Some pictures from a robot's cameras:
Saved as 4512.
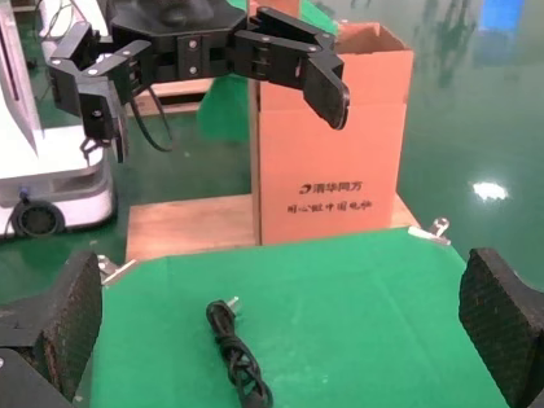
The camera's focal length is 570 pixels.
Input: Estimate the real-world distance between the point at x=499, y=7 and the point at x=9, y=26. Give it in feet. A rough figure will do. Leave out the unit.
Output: 12
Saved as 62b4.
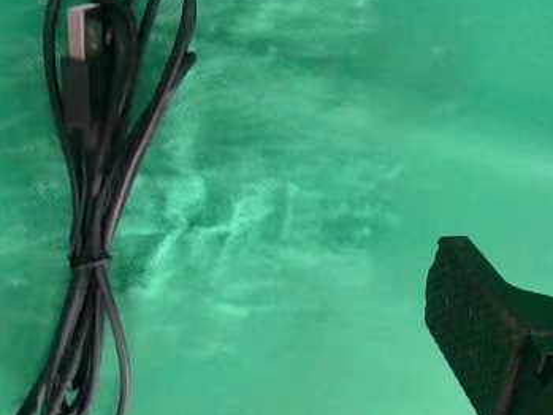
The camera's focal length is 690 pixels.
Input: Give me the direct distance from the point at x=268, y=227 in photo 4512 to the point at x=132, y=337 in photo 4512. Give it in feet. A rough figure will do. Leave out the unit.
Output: 3
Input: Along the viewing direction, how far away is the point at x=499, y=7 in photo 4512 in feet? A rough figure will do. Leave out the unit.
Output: 14
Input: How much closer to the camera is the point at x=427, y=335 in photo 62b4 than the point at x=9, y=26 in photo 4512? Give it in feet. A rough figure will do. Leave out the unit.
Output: 6
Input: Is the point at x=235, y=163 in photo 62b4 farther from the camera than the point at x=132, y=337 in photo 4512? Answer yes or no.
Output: No
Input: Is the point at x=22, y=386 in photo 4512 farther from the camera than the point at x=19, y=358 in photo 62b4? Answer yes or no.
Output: No
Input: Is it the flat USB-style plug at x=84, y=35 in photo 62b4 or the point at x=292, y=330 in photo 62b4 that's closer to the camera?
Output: flat USB-style plug at x=84, y=35 in photo 62b4
